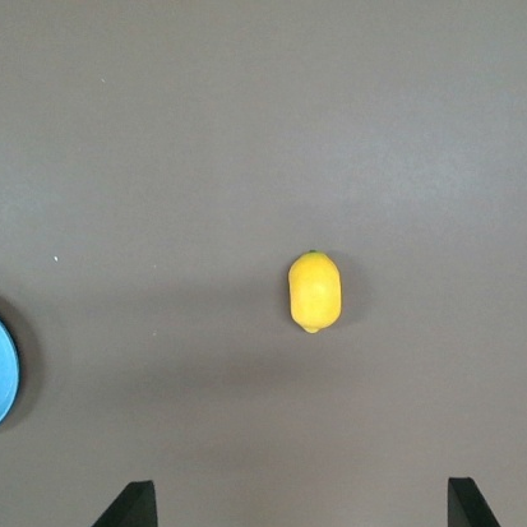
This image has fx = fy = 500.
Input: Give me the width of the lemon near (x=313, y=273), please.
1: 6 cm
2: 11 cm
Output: 1: 6 cm
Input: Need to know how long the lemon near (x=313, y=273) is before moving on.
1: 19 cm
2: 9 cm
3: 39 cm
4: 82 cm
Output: 2: 9 cm
